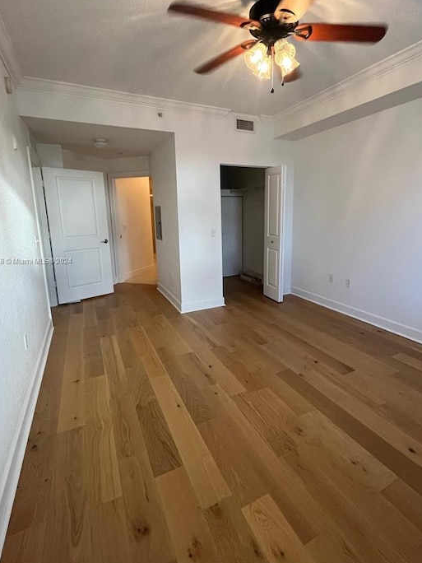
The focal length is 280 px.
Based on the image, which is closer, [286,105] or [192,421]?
[192,421]

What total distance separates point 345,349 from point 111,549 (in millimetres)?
2344

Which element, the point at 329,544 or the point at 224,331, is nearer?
the point at 329,544

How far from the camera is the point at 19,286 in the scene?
2127 millimetres

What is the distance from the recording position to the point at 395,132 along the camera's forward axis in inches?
106

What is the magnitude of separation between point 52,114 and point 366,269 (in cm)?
393

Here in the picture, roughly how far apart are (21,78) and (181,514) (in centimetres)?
369

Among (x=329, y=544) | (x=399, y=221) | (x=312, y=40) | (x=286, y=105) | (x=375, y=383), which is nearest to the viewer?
(x=329, y=544)

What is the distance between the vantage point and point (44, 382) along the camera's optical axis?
97.3 inches

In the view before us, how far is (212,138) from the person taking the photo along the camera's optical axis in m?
3.56

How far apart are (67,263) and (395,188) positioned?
14.8ft

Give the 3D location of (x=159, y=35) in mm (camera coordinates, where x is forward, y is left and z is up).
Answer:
(1942, 380, 1841)

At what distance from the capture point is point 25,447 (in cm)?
182

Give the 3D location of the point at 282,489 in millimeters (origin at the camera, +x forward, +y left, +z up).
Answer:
(1467, -374, -1045)

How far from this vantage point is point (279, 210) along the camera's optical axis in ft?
12.8

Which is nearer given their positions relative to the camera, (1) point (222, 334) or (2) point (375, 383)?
(2) point (375, 383)

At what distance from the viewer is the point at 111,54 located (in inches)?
87.1

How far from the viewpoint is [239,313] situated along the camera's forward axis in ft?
12.4

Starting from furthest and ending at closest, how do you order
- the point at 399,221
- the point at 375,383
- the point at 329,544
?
the point at 399,221 > the point at 375,383 > the point at 329,544

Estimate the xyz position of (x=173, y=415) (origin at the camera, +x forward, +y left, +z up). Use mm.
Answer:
(2010, 244, -912)

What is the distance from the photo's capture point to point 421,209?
8.48ft

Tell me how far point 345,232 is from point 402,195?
2.72ft

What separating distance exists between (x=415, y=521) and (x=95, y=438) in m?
1.75
